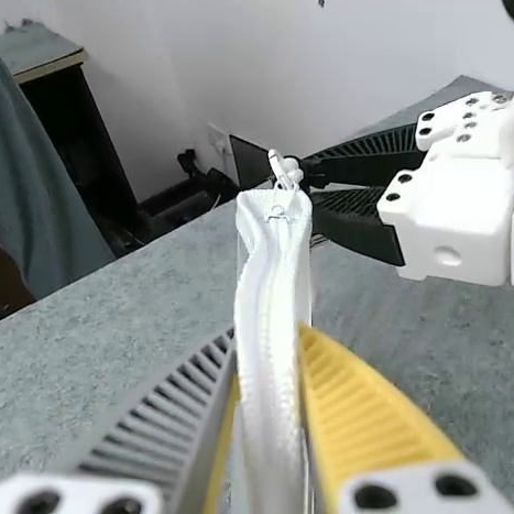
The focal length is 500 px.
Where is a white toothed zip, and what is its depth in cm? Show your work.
Pixel: (264, 340)
Edges: (236, 332), (297, 332)
Apparent span = 297 - 236 = 61 px
Real span: about 1.5 cm
Depth = focal length * real span / apparent span = 500 * 1.5 / 61 = 12.3 cm
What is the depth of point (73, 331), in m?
0.53
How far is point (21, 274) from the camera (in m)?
0.98
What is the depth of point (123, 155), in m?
1.79
